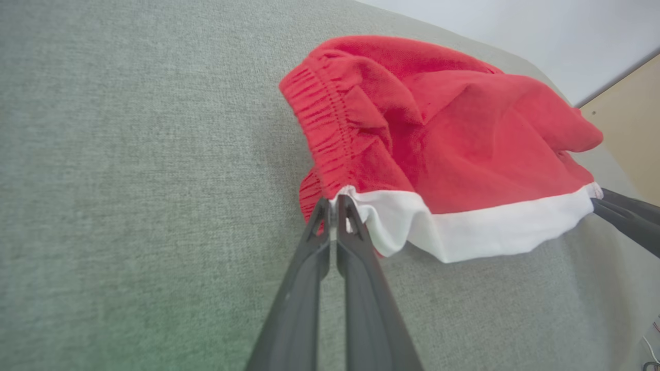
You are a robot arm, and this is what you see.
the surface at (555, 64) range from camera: 75.7 centimeters
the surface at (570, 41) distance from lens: 69.3 centimeters
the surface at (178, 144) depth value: 12.0 centimeters
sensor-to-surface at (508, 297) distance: 16.7 centimeters
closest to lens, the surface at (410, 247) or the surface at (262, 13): the surface at (410, 247)
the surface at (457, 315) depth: 14.5 centimeters
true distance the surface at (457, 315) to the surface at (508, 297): 5.2 centimeters
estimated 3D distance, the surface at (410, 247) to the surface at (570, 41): 98.6 centimeters
